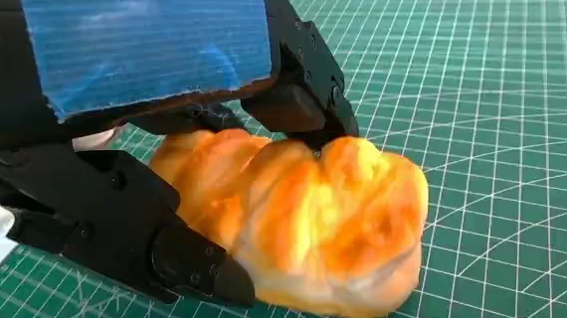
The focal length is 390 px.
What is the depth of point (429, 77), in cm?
21.2
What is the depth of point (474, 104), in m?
0.190
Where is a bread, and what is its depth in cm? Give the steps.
Pixel: (323, 229)
Opposite edges: (275, 303), (294, 141)
Span in the image = sqrt((294 - 275)^2 + (303 - 141)^2) = 163 px
True span: about 5.5 cm
Distance from the camera = focal length * true span / span in the image = 390 * 5.5 / 163 = 13.2 cm
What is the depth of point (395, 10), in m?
0.270
